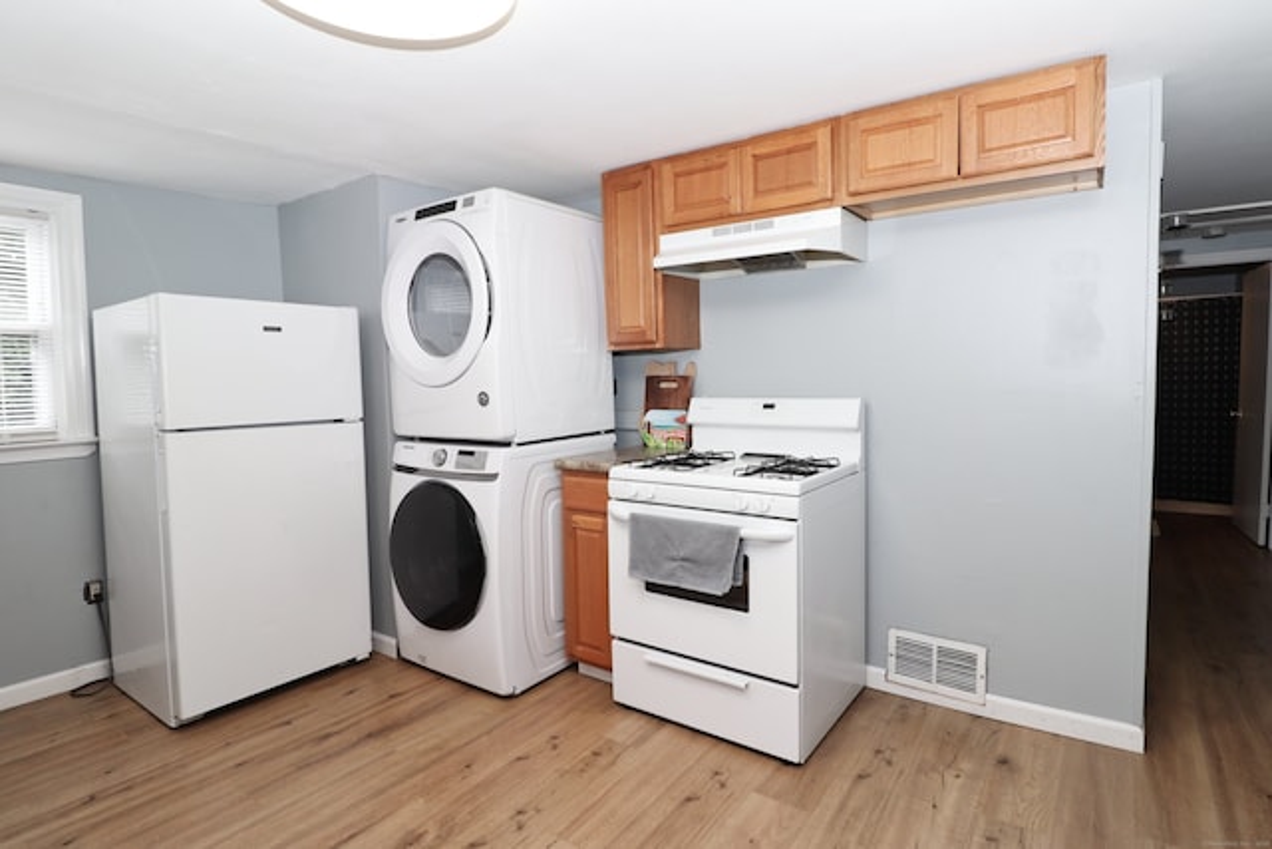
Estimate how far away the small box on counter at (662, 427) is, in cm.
318.9
